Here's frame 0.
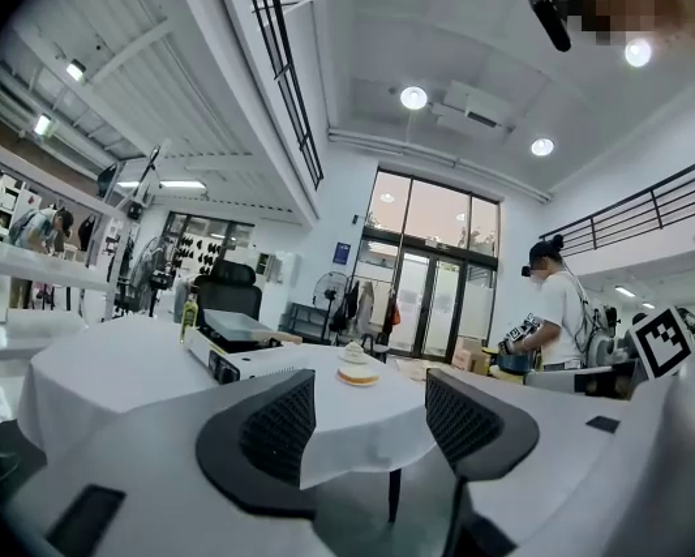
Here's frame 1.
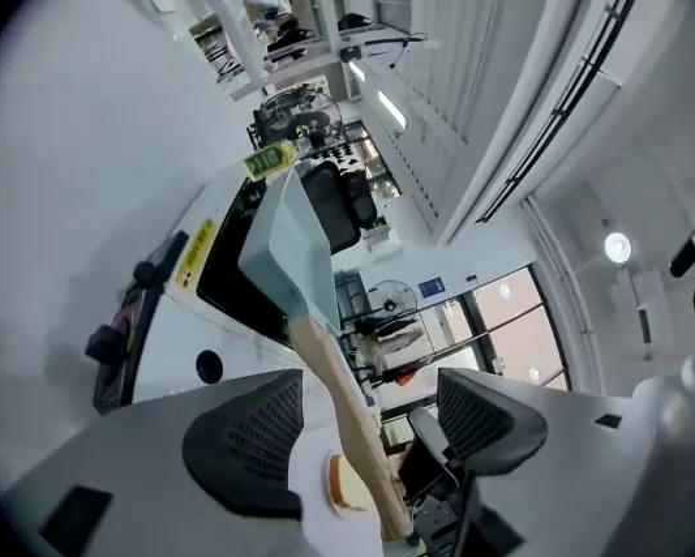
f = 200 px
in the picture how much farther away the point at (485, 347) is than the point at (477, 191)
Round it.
~4 ft
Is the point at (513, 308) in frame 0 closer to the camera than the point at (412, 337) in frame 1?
no
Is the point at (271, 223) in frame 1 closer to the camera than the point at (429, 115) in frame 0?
yes
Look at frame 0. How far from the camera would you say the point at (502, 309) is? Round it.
~12 ft
